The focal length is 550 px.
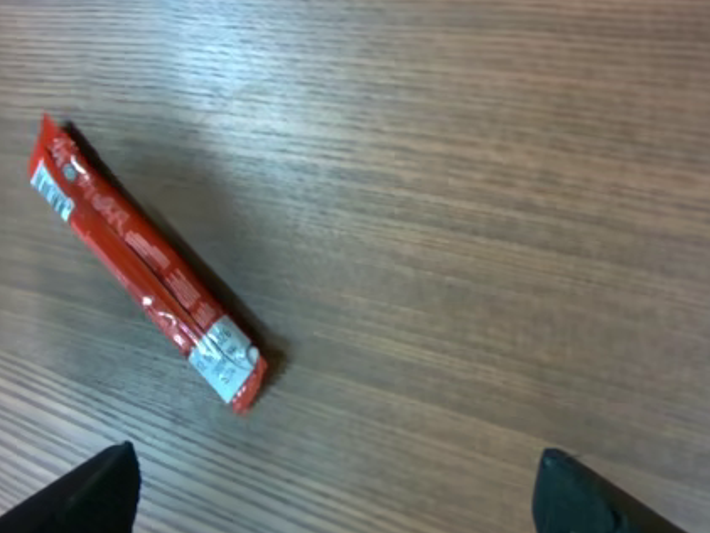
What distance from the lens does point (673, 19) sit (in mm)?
166

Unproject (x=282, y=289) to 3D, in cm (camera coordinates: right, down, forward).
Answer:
(-2.9, 0.9, 21.7)

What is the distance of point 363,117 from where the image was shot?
19.9 centimetres

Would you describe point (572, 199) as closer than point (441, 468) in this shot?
Yes

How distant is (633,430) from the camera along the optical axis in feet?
0.597

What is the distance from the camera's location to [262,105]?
21.2 centimetres

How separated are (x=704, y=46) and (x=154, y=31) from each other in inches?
7.80

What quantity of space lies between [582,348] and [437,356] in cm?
4.9

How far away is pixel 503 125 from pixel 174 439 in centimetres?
19.1

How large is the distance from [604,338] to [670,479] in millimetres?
51

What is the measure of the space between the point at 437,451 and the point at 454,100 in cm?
12.7

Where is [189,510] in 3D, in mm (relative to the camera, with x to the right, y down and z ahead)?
(-76, 111, 245)

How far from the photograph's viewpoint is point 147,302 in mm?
228

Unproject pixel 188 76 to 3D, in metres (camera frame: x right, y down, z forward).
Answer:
(-0.068, -0.077, 0.221)

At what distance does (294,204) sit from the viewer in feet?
0.695

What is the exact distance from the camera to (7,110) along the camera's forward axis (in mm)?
254

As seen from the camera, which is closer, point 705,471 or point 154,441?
point 705,471

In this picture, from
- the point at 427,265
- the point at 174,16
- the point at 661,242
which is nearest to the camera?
the point at 661,242

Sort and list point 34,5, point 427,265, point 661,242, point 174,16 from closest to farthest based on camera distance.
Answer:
point 661,242 < point 427,265 < point 174,16 < point 34,5

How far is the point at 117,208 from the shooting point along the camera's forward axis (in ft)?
0.752

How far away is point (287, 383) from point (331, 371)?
20 mm

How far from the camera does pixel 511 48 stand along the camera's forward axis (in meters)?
0.181

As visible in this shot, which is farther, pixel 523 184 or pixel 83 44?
pixel 83 44
